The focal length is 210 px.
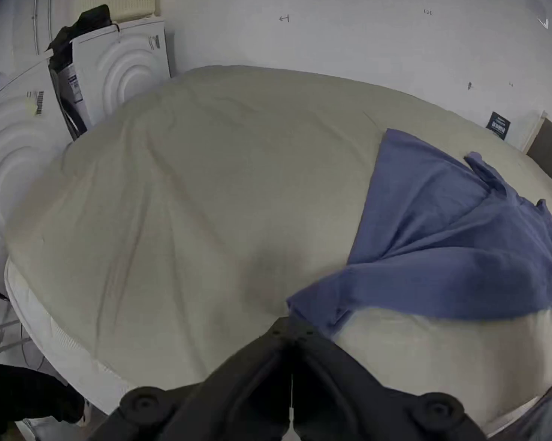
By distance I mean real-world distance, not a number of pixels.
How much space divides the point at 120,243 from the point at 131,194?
8.0 cm

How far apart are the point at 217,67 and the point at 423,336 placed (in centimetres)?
119.1

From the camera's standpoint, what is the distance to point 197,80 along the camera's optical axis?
65.8 centimetres

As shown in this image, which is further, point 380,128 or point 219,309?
point 380,128

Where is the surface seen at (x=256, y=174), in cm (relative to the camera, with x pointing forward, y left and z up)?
(27.3, 2.6, 6.0)

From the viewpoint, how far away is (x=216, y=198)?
0.802ft

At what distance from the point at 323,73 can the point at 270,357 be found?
1.117 metres

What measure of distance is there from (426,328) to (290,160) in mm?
268

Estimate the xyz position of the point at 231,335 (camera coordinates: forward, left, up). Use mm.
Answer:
(152, 38, -91)

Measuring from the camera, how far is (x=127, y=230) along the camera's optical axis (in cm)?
21.5

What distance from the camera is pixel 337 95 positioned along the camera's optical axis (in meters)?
0.539

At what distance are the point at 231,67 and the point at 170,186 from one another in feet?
3.038

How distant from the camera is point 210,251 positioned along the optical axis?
0.200 meters

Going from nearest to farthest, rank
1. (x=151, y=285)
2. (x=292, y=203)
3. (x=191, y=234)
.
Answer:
(x=151, y=285), (x=191, y=234), (x=292, y=203)

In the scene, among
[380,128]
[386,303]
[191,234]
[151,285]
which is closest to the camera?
[386,303]

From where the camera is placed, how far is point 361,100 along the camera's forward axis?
0.535 m

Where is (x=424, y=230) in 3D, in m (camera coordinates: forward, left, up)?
(0.214, -0.178, -0.010)

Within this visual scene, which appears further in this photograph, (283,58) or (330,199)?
(283,58)

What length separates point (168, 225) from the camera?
219 mm

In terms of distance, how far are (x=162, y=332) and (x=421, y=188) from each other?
35.6 cm

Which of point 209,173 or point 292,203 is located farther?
point 209,173

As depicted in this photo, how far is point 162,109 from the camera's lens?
461mm

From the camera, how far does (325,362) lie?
0.066m
